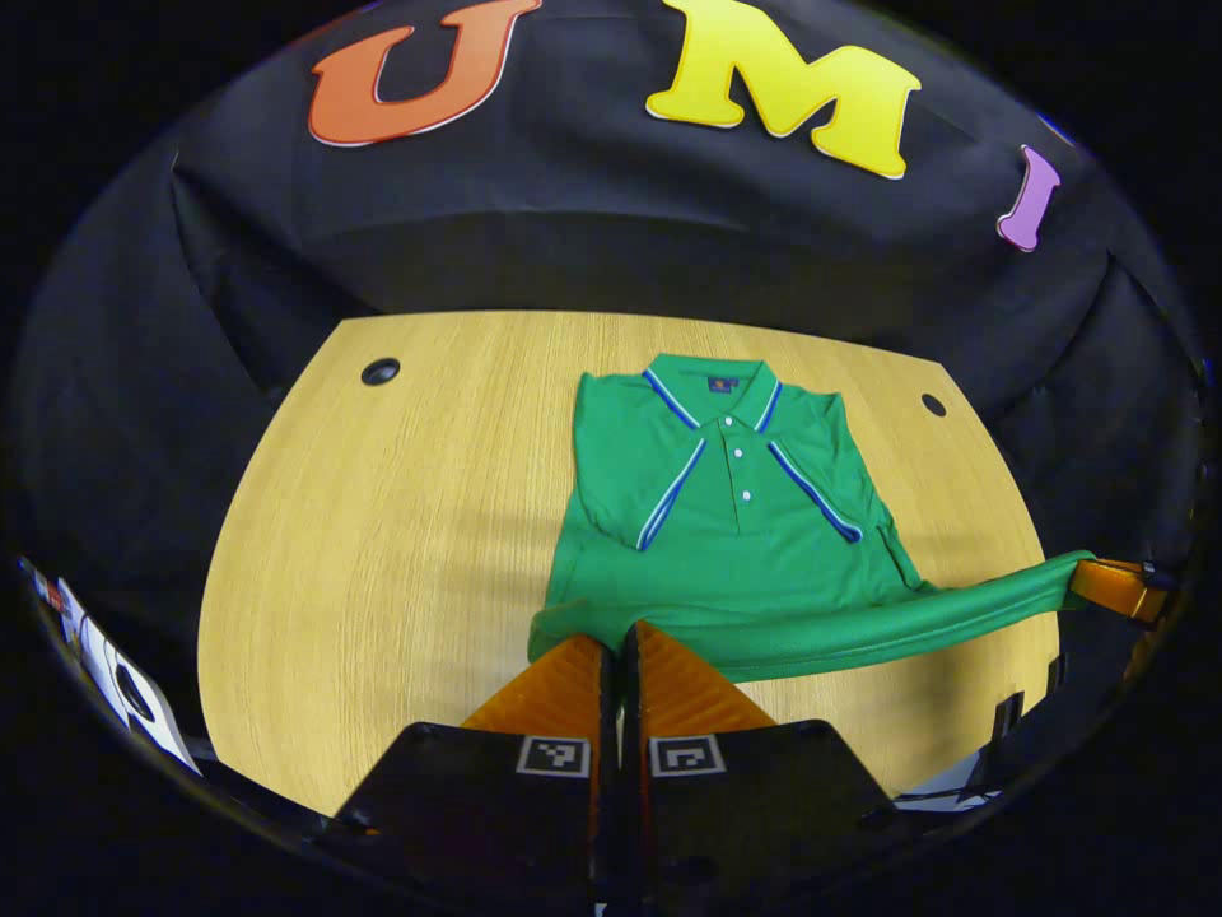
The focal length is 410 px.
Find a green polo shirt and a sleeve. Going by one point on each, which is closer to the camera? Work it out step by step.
Green polo shirt: at (726, 533), depth ≈ 35.2 cm
Sleeve: at (642, 450), depth ≈ 40.6 cm
Depths: 35.2 < 40.6
Closer to the camera: green polo shirt
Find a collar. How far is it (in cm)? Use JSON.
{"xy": [686, 392], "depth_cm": 45.8}
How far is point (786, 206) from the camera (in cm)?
37.6
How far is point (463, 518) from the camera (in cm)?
33.6
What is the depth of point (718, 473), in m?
0.394
